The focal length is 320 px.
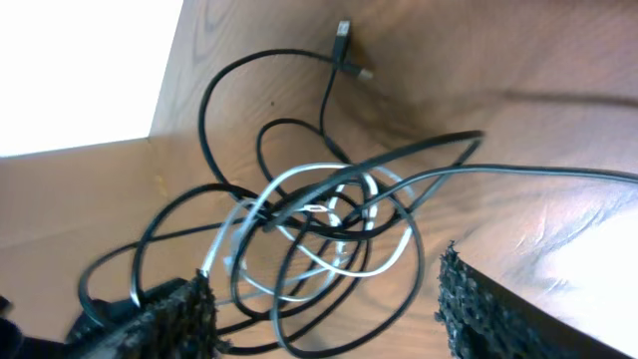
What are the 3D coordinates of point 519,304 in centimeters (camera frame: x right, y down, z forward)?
(4.2, 2.6, 6.7)

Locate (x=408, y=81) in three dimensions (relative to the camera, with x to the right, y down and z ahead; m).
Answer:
(0.078, -0.082, 0.275)

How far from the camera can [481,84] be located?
0.754ft

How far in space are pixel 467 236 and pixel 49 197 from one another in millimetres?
984

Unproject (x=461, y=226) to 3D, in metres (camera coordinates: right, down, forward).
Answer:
(0.120, 0.041, 0.268)

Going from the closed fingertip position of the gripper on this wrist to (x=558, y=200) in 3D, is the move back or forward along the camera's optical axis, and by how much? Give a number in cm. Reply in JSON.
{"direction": "forward", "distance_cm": 11.6}

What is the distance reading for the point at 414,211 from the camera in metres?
0.299

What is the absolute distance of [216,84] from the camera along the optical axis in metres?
0.544

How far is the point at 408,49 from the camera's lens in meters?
0.267

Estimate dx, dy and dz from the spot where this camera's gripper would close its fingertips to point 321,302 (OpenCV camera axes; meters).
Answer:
(0.008, 0.141, 0.360)

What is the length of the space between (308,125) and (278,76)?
0.265 feet

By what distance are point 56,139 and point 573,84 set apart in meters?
1.059

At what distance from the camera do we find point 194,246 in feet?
2.838

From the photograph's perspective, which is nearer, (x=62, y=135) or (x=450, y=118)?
(x=450, y=118)

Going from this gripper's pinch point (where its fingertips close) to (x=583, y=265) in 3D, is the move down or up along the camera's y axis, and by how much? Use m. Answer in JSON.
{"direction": "down", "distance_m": 0.022}

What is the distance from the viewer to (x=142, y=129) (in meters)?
0.952

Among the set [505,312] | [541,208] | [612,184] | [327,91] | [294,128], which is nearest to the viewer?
[505,312]

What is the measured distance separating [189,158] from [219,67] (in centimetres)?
28.2

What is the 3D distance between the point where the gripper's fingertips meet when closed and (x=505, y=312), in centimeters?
4.9

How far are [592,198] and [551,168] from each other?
28 mm

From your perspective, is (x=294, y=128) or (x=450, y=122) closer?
(x=450, y=122)

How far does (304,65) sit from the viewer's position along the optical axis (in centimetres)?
37.0

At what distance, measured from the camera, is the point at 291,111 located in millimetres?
409

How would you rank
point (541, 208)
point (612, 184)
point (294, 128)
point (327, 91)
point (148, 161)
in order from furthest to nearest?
point (148, 161) → point (294, 128) → point (327, 91) → point (541, 208) → point (612, 184)

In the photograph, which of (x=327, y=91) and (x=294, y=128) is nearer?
(x=327, y=91)

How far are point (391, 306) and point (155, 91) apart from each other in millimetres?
757

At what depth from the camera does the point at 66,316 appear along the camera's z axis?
76.0 cm
